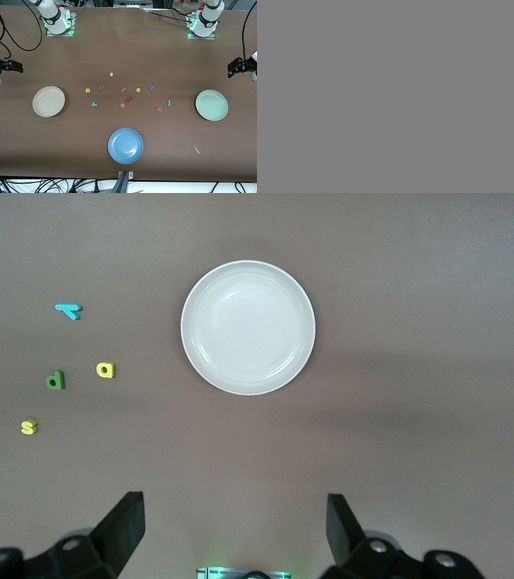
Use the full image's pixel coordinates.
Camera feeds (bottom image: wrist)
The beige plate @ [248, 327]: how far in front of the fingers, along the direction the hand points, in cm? 32.8
